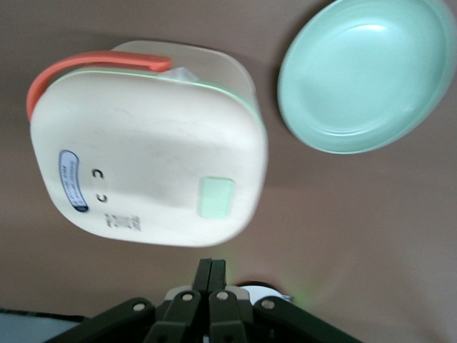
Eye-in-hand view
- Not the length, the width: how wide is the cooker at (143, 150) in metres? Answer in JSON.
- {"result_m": 0.179}
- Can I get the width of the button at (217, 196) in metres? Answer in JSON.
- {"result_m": 0.028}
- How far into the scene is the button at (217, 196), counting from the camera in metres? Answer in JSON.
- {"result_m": 0.227}
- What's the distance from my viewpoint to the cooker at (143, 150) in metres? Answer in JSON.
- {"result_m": 0.201}
